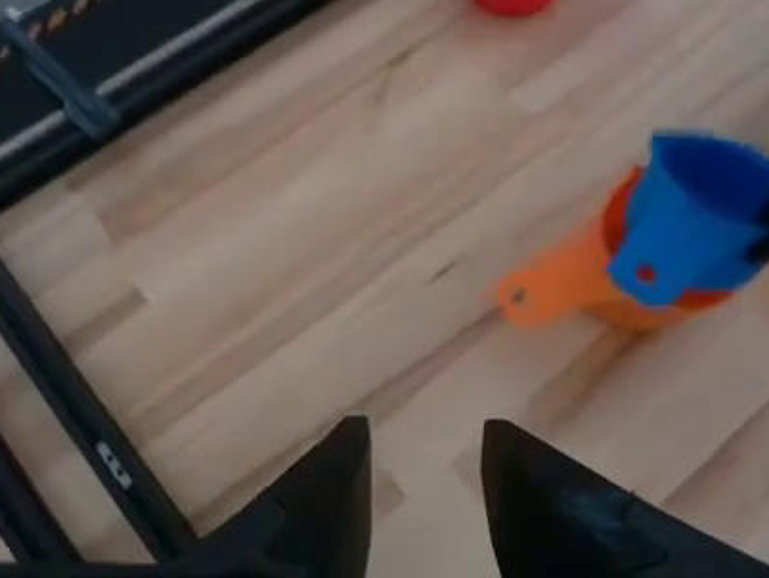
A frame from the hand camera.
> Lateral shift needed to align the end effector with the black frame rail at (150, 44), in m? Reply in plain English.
The horizontal offset in the image from the tool tip to the black frame rail at (150, 44) is 0.167 meters left.
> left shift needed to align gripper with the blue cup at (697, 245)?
no
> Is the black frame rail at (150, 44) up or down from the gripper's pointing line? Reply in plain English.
For pointing at the black frame rail at (150, 44), the required vertical shift in the gripper frame is up.
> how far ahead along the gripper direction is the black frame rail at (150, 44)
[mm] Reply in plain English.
Moving straight along its axis, the tool tip reaches the level of the black frame rail at (150, 44) after 363 millimeters.
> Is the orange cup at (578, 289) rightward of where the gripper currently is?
yes
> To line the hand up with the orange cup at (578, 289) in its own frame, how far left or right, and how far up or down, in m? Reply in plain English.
The alignment correction needed for the orange cup at (578, 289) in the gripper frame is 0.094 meters right and 0.028 meters down.
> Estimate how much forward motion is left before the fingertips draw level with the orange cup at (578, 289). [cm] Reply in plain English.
The along-axis distance from the fingertips to the orange cup at (578, 289) works out to 22.2 centimeters.
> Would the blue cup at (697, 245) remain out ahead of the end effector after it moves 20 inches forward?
no
